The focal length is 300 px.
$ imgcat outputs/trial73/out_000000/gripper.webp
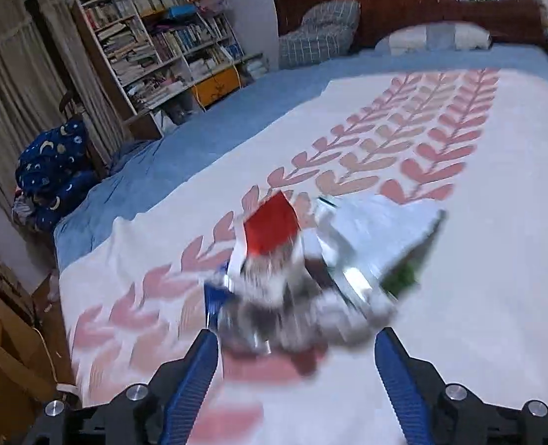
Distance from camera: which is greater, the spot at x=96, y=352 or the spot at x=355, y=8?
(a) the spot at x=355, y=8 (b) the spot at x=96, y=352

(a)

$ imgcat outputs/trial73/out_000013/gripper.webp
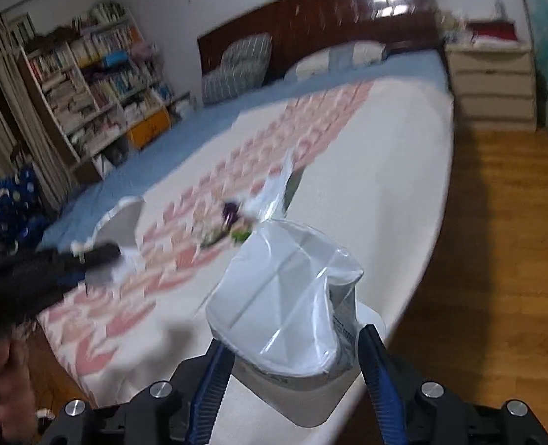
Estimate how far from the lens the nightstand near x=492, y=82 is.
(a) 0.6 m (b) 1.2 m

(b)

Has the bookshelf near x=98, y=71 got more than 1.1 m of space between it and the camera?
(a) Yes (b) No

(a)

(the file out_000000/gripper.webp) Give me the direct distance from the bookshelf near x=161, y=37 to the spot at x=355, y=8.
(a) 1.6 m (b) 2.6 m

(a)

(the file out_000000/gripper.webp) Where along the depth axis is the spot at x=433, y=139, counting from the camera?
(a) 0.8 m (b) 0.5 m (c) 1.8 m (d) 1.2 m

(b)

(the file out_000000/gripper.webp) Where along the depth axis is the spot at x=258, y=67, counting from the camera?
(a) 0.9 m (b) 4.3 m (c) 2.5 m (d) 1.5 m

(c)

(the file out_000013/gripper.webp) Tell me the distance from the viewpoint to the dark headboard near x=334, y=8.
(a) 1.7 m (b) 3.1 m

(a)

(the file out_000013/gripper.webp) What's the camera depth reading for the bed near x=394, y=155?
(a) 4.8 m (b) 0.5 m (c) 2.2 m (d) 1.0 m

(b)

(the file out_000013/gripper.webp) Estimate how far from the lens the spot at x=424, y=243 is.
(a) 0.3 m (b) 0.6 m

(a)

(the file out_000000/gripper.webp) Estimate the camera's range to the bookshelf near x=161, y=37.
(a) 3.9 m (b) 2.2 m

(b)

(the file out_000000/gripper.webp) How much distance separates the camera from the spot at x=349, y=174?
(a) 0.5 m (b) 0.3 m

(a)

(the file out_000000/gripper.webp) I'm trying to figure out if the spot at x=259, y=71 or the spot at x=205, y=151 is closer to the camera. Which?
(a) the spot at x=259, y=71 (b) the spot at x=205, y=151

(b)

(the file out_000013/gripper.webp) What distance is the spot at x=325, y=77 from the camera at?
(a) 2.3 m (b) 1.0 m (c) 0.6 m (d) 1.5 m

(d)

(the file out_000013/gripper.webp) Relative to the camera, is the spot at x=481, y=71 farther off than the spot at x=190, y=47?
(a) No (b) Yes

(a)

